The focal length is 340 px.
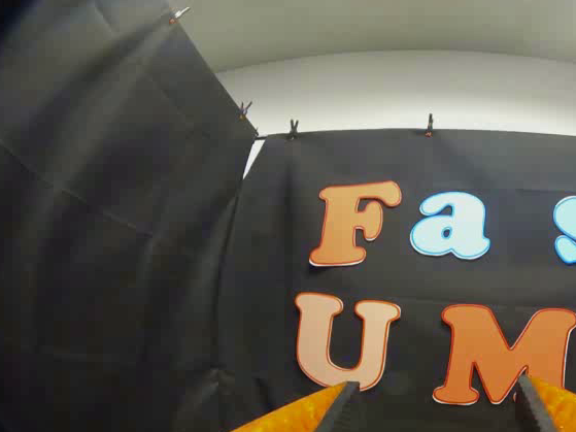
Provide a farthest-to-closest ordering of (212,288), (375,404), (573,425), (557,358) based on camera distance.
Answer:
(212,288) → (375,404) → (557,358) → (573,425)

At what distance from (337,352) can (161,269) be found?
1.600 ft

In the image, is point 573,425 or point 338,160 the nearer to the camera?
point 573,425

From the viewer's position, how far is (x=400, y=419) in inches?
24.07

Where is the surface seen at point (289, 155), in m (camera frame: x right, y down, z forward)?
(-0.005, -0.231, 1.121)

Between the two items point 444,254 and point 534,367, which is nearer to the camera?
point 534,367

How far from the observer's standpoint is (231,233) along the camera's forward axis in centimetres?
101.7

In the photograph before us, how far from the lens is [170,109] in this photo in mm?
844

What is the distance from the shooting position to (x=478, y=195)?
0.73 metres

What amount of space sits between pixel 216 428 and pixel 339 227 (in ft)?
2.44

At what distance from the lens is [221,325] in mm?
886

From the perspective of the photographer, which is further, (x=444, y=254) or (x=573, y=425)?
(x=444, y=254)

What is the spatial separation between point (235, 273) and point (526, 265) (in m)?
0.77

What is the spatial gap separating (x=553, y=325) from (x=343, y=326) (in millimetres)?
495

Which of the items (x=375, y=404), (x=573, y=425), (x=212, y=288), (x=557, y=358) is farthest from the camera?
(x=212, y=288)

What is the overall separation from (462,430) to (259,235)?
803mm

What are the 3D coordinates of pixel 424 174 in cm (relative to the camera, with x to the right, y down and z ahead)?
(36.9, -13.3, 84.5)

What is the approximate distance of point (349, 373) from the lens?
698 mm

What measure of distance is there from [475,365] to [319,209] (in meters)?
0.62

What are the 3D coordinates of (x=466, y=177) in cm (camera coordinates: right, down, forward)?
(46.6, -12.2, 77.6)

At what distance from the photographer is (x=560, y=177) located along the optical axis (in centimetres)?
63.9

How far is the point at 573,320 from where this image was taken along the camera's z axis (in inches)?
18.46

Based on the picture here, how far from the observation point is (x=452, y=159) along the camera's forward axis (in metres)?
0.83
